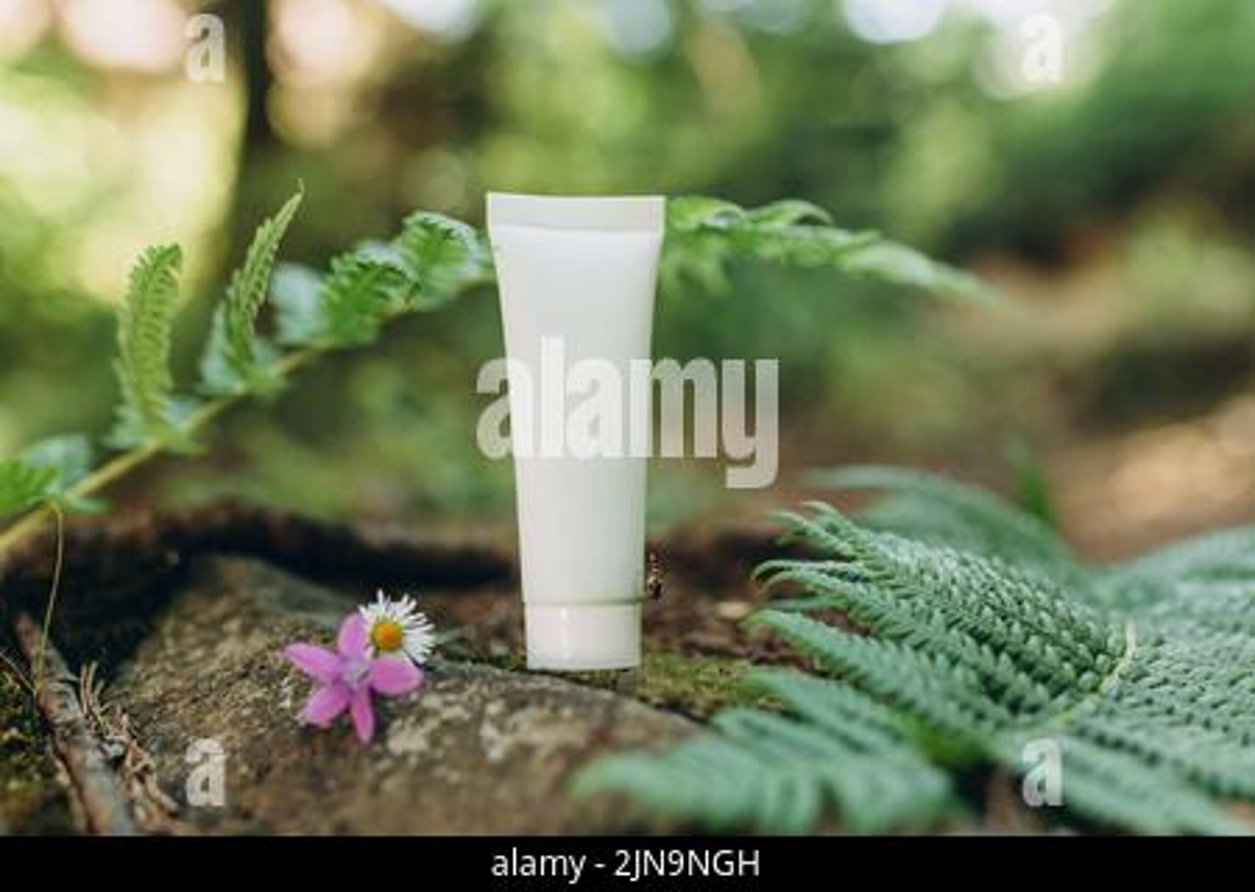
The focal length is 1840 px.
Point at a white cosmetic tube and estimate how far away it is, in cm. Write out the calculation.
Location: (561, 483)
Edges: (573, 199), (584, 667)
Apparent size = sqrt((584 - 573)^2 + (667 - 199)^2) = 468 px
Actual size ≈ 12.1 cm
Distance from the camera = focal length * actual size / apparent size = 1840 * 12.1 / 468 = 47.6 cm
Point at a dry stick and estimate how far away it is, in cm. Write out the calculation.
Location: (76, 740)
Edges: (20, 614), (118, 834)
Apparent size = sqrt((118 - 20)^2 + (834 - 614)^2) = 241 px
Actual size ≈ 5.9 cm
Distance from the camera = focal length * actual size / apparent size = 1840 * 5.9 / 241 = 45.0 cm
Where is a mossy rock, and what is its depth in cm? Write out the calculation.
Location: (416, 742)
Edges: (121, 675), (662, 826)
Apparent size = sqrt((662 - 121)^2 + (826 - 675)^2) = 562 px
Actual size ≈ 13.3 cm
Distance from the camera = focal length * actual size / apparent size = 1840 * 13.3 / 562 = 43.5 cm
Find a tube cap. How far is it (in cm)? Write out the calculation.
Location: (584, 636)
Edges: (528, 636), (640, 636)
Apparent size = 640 - 528 = 112 px
Actual size ≈ 2.9 cm
Distance from the camera = focal length * actual size / apparent size = 1840 * 2.9 / 112 = 47.6 cm
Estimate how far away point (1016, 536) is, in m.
0.64
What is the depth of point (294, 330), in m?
0.61
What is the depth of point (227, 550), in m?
0.59
